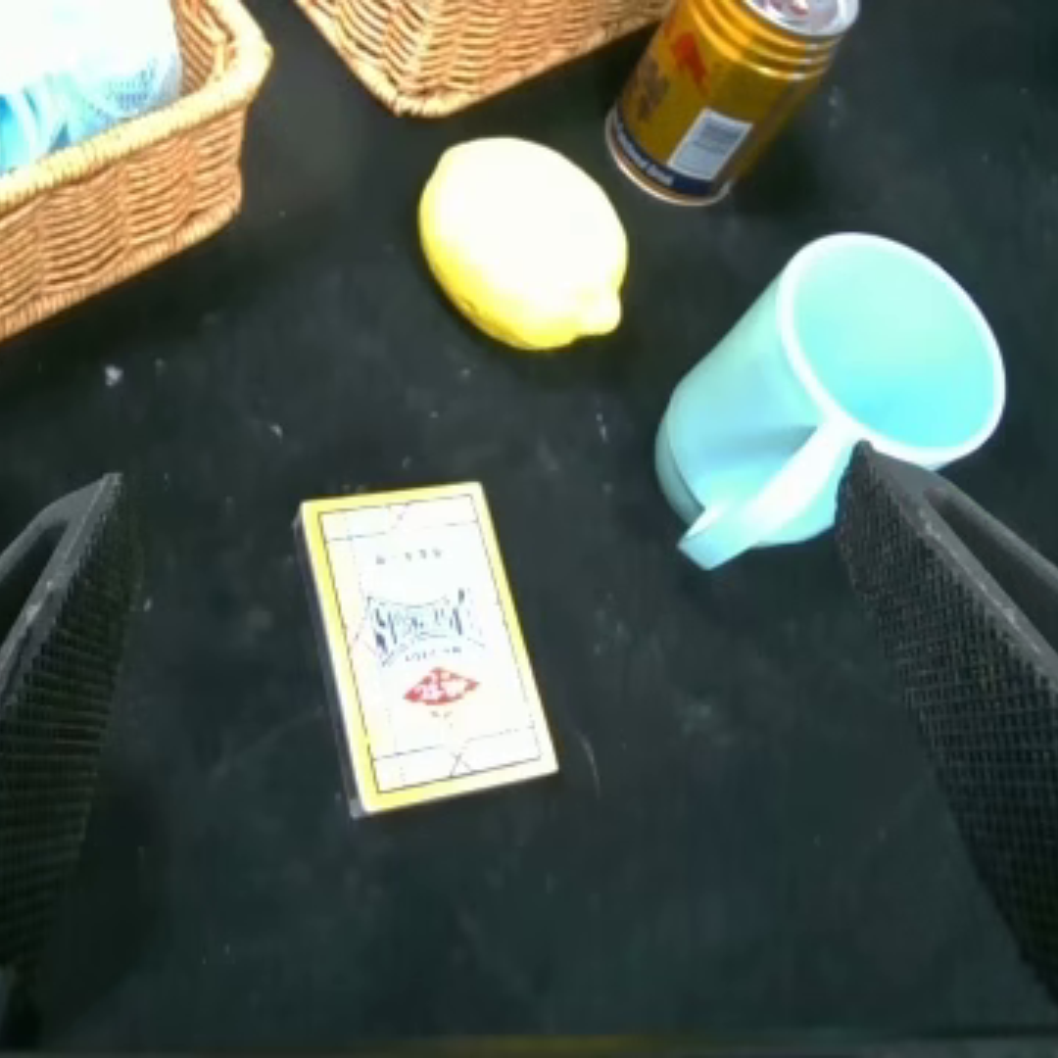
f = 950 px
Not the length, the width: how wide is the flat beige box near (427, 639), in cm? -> 6.1 cm or so.
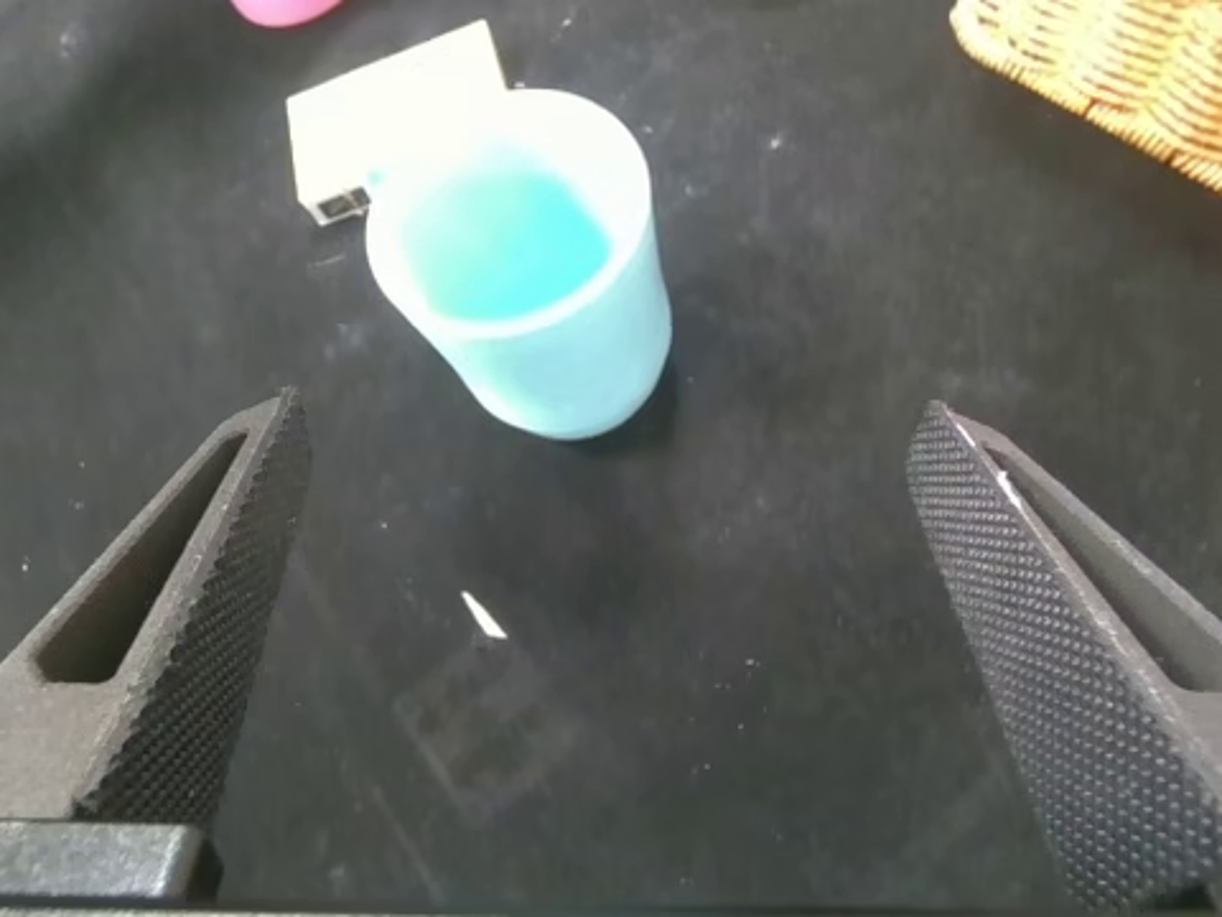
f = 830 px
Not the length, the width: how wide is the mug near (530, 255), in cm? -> 7.2 cm or so.
